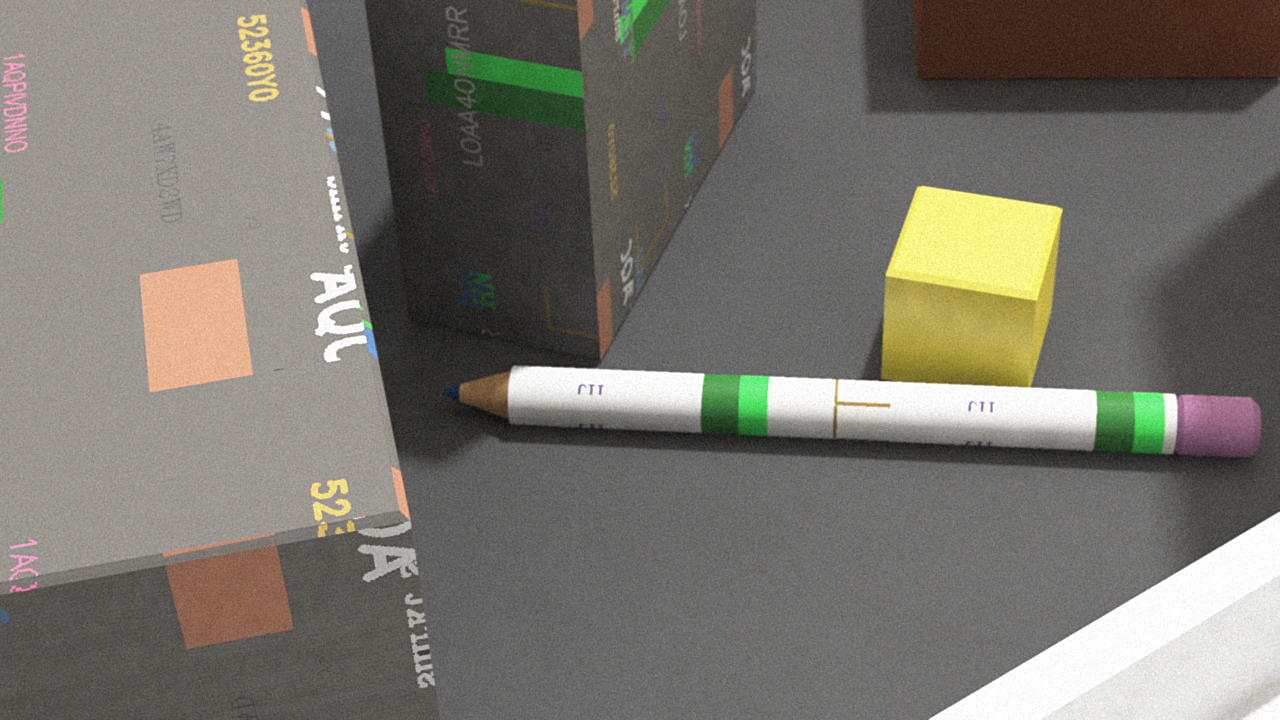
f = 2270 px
Q: Do you think the point at [63, 111] or the cube at [969, 290] is closer to the camera?
A: the point at [63, 111]
Q: depth of the point at [1101, 321]
A: around 0.331 m
Q: The pen at [870, 410] is less than 0.7 m from camera, true?
A: yes
Q: In this picture, how far from the camera is the point at [107, 615]?
A: around 0.207 m
Q: Work out how far the point at [1018, 256] is from the camera's viewpoint.
A: around 0.311 m
Q: In the actual world, the pen at [870, 410] is how far from the cube at [969, 290]?
A: around 0.021 m
Q: Does the point at [820, 223] lie beyond 0.1 m of the camera?
A: yes
Q: Any idea how far the point at [63, 111] is from the point at [1018, 256]?
A: around 0.130 m
